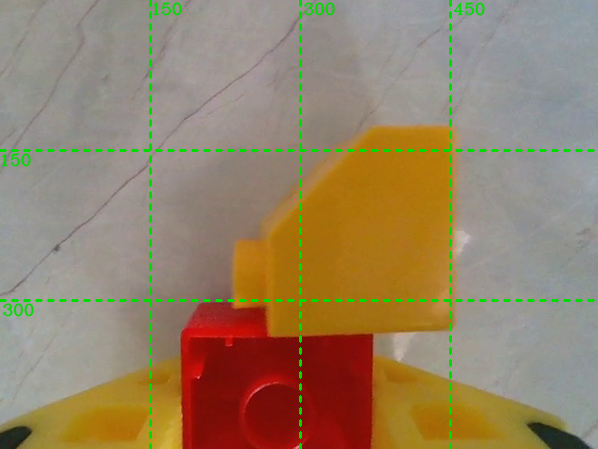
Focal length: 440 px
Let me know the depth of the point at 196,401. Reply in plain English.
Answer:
It's about 2.8 in away.
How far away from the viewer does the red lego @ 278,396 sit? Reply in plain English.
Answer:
2.9 in.
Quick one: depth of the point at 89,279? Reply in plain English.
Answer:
The point at 89,279 sits about 3.6 in away.
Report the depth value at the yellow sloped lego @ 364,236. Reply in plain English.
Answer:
It's 2.6 in away.
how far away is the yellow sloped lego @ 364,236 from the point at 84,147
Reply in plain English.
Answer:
Roughly 2.4 in in a straight line.
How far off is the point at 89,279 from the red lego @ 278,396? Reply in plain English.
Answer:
About 1.9 in, straight-line.
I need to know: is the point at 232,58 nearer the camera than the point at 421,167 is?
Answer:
no
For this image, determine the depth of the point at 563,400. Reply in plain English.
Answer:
Its depth is about 4.2 in.
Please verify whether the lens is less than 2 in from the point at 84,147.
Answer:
no
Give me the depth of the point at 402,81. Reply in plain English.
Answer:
3.8 in or so.
